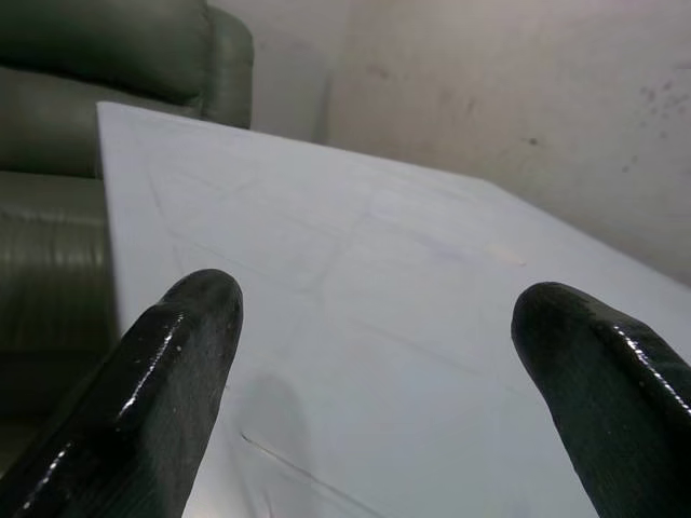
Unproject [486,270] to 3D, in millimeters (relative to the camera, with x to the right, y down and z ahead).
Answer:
(124, 14, 405)

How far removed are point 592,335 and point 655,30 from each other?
1021mm

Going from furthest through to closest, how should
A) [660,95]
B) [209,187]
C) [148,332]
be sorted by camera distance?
[660,95] > [209,187] > [148,332]

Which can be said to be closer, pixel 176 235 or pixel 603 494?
pixel 603 494

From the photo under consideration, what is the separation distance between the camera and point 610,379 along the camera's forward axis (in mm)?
69

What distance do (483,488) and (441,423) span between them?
3.2 centimetres

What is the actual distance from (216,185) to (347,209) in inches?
5.01

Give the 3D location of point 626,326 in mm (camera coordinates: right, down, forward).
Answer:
(46, 12, 74)

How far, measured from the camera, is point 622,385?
67 mm

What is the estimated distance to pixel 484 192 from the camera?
0.829m

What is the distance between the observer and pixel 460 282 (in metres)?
0.357

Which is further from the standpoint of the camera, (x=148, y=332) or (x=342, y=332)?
(x=342, y=332)

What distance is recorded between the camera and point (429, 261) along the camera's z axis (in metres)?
0.377

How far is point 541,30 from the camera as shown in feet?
3.188

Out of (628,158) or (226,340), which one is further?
(628,158)

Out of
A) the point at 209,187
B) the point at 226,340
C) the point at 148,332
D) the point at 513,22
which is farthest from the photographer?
the point at 513,22

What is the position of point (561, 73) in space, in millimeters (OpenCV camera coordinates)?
(447, -386, 935)

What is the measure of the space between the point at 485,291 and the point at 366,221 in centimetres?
13.3

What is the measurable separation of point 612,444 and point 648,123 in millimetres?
969

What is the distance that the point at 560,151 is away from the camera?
931 millimetres

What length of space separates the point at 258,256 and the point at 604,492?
236 mm

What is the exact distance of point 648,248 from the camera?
830mm

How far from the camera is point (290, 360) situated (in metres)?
0.195
